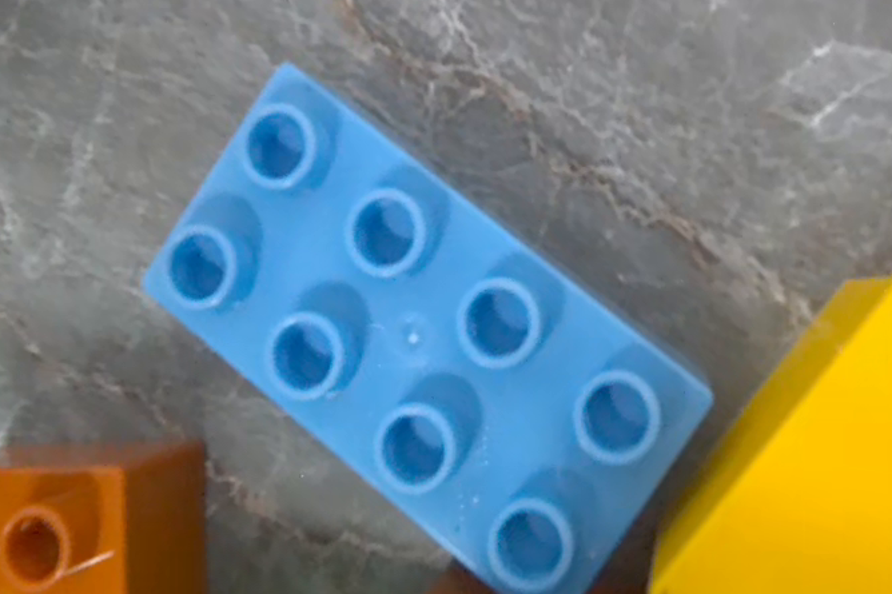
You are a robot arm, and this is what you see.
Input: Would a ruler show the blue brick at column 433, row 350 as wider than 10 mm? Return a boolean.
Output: true
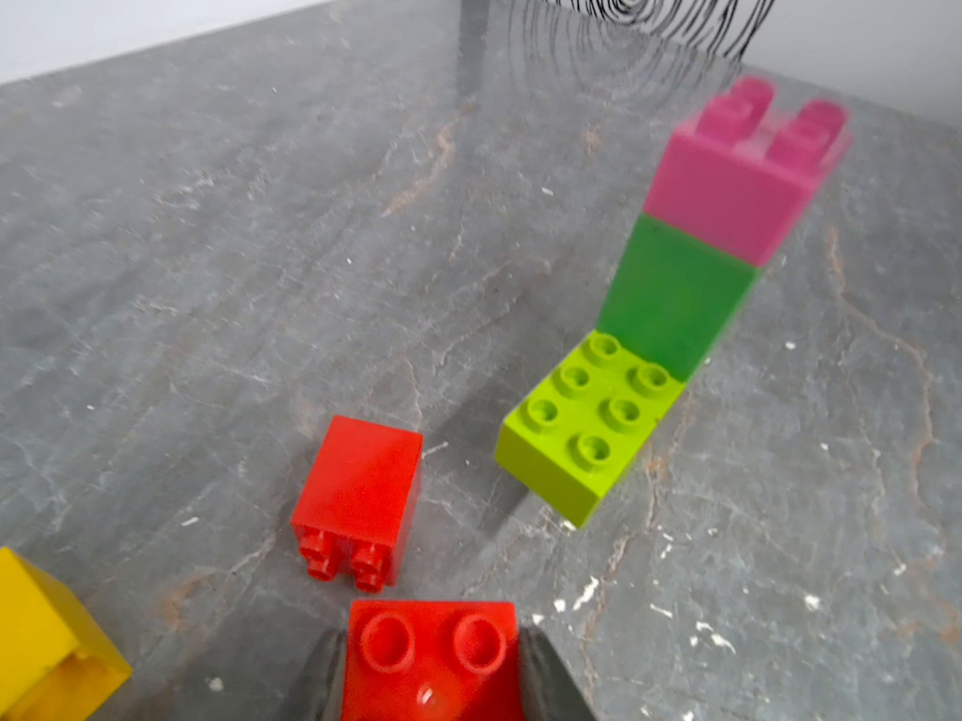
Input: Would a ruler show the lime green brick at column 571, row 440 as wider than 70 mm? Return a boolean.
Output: false
